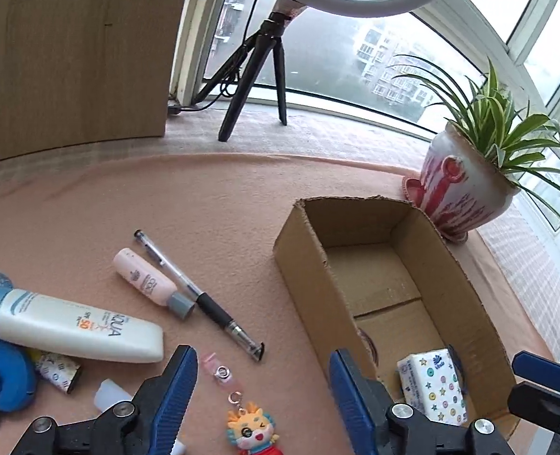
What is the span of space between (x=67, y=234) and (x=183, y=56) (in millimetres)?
321

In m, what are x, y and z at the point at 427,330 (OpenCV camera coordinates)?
(0.160, 0.104, 0.274)

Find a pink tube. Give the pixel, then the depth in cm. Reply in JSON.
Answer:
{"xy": [150, 278], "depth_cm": 19.4}

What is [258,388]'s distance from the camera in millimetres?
184

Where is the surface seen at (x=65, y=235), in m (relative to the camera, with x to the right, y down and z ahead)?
(-0.187, 0.000, 0.209)

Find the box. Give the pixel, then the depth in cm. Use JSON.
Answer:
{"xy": [300, 254], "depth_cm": 22.5}

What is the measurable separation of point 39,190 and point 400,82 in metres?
0.765

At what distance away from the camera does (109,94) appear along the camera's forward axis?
28.3 cm

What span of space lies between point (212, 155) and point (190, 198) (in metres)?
0.076

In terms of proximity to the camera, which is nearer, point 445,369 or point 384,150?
point 445,369

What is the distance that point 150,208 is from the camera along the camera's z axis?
26.1 centimetres

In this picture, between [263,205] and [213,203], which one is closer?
[213,203]

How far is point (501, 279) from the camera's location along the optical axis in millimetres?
430

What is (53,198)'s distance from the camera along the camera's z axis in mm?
230

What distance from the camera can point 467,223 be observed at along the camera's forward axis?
38.5 cm

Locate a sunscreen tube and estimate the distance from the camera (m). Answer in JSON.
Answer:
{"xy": [71, 326], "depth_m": 0.135}

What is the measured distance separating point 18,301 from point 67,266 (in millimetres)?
70

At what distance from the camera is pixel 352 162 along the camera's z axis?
463 mm

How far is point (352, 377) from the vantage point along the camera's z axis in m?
0.085

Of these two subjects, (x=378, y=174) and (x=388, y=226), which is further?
(x=378, y=174)

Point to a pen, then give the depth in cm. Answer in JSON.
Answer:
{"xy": [197, 295], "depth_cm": 21.2}

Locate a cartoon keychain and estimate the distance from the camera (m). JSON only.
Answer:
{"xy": [257, 434], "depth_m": 0.145}
